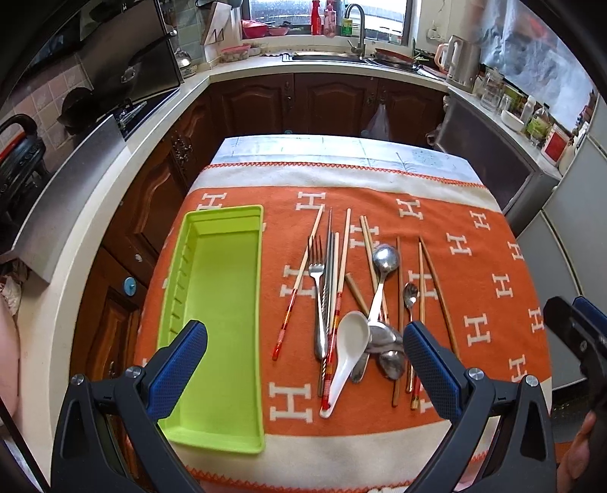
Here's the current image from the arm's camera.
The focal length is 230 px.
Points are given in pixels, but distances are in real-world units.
Next, the distance between pixel (389, 358) and pixel (450, 330). Approximately 10.3 centimetres
Can you tell how far pixel (153, 206) is from the camera? Approximately 47.1 centimetres
How far back from the lens is pixel (420, 376)? Approximately 8.4 centimetres
Find the difference in distance from the camera, pixel (191, 82) versus pixel (141, 245). Approximately 22.1 centimetres
Distance, pixel (191, 82) to pixel (141, 245)? Approximately 70.0 centimetres
Would you say pixel (450, 330) sits under 11 centimetres away from the camera? (yes/no) No
Check whether pixel (225, 96) lies at a greater depth than pixel (389, 358). (yes/no) Yes
Please give distance of pixel (420, 376) from pixel (153, 206). Approximately 59.2 centimetres
